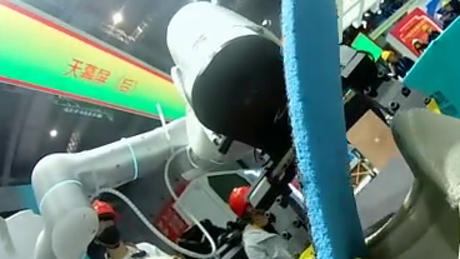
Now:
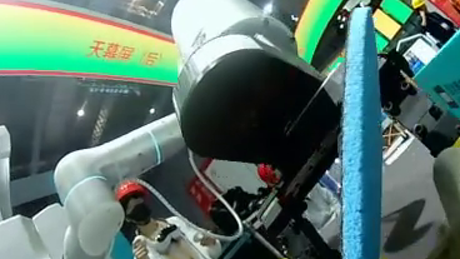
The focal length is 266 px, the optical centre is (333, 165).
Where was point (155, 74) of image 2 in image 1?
[129, 101]
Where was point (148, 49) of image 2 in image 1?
[123, 75]
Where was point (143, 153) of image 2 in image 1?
[120, 165]
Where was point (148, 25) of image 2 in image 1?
[125, 50]
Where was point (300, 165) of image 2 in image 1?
[286, 149]
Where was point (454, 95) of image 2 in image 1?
hidden
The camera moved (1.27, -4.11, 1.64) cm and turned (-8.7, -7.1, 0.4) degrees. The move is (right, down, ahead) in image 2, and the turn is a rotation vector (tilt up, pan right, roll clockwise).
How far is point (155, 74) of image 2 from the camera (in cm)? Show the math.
In image 1: (129, 101)
Lens distortion: too large to triangulate
Depth ≈ 466.2 cm
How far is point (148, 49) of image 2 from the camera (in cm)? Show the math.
In image 1: (123, 75)
Lens distortion: too large to triangulate
Depth ≈ 423.5 cm
